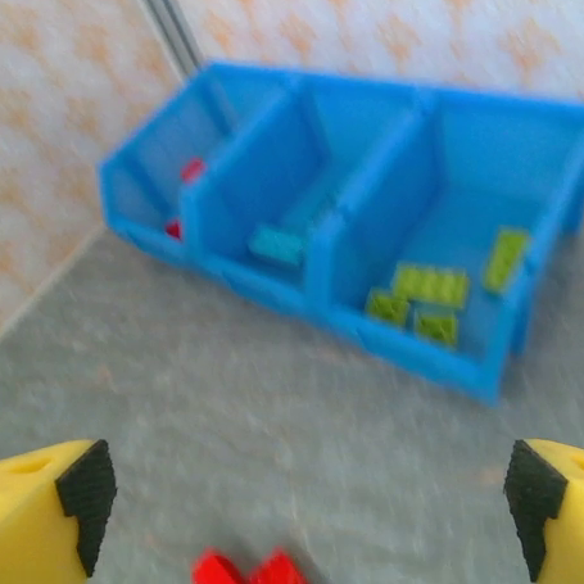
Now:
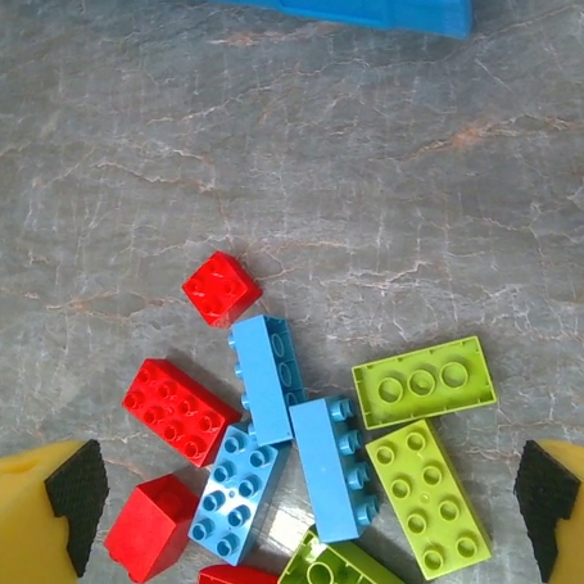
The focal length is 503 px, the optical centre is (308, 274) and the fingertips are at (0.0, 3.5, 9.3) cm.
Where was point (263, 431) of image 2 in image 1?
out of view
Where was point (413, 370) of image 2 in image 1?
out of view
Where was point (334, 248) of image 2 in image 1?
[378, 543]
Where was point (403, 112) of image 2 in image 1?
[443, 444]
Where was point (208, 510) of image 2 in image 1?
out of view
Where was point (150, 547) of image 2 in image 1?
out of view
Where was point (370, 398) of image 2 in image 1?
out of view
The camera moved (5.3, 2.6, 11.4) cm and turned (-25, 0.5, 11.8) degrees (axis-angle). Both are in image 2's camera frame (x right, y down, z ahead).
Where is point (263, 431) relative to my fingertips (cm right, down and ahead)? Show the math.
Same point in image 1: out of view, so can't triangulate
Depth ≈ 24.7 cm
Right of the camera = (x - centre x) · depth / focal length = (263 - 308) · 24.7 / 503 = -2.2 cm
Down from the camera = (y - centre y) · depth / focal length = (431 - 274) · 24.7 / 503 = 7.7 cm
Offset = (right, down, depth) - fingertips = (-2.2, 7.7, 24.7) - (0.0, 3.5, 9.3) = (-2.2, 4.2, 15.4) cm
Between the fingers? no
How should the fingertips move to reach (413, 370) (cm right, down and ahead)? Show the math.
Same point in image 1: out of view, so can't triangulate
Depth ≈ 25.1 cm
Right of the camera = (x - centre x) · depth / focal length = (413 - 308) · 25.1 / 503 = 5.2 cm
Down from the camera = (y - centre y) · depth / focal length = (370 - 274) · 25.1 / 503 = 4.8 cm
Offset = (right, down, depth) - fingertips = (5.2, 4.8, 25.1) - (0.0, 3.5, 9.3) = (5.2, 1.3, 15.8) cm
Between the fingers? no
